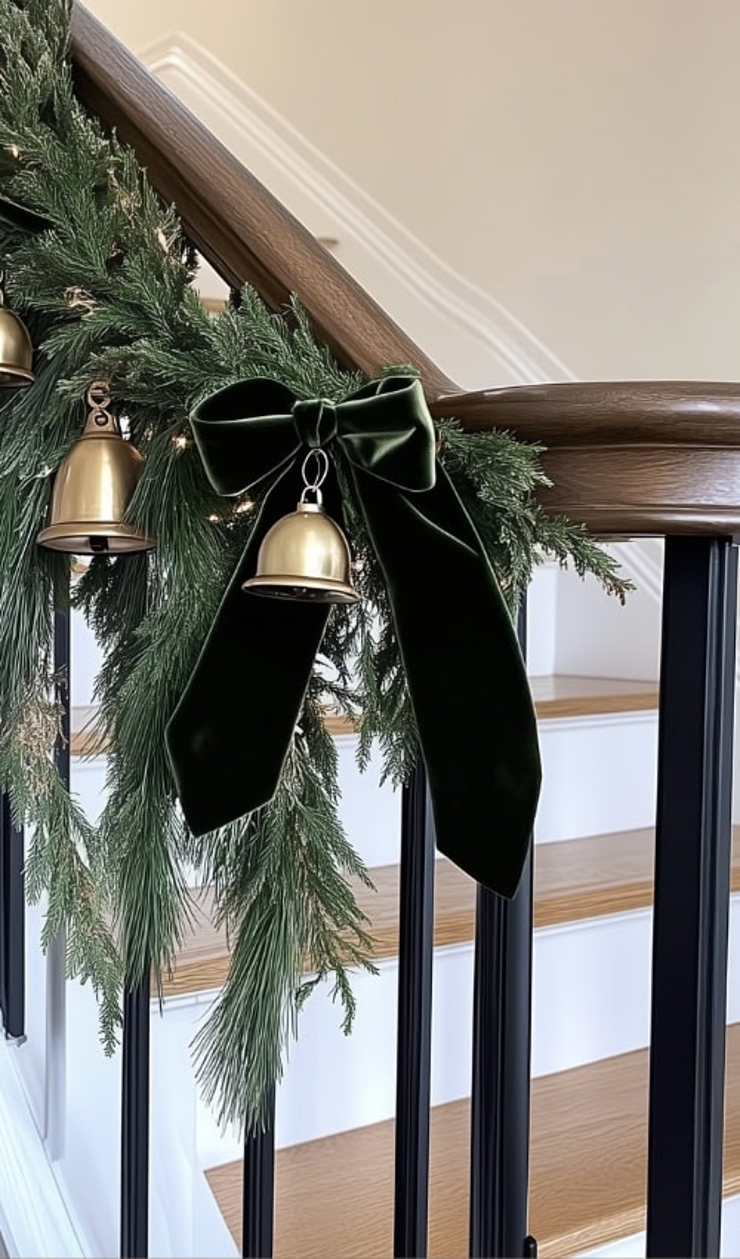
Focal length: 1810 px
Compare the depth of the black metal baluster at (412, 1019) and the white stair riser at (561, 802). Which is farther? The more distant is the white stair riser.
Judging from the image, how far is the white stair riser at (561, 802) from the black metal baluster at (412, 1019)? My estimate is 97.2 centimetres.
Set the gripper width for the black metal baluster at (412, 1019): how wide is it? About 1.8 centimetres across.
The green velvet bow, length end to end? I'd put the green velvet bow at 26.8 centimetres.
